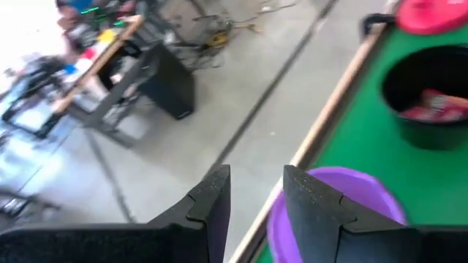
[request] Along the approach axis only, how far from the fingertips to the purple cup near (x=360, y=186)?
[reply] 18.4 centimeters
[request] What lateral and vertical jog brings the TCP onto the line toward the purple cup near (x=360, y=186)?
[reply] 16.0 centimeters to the right / 12.4 centimeters down
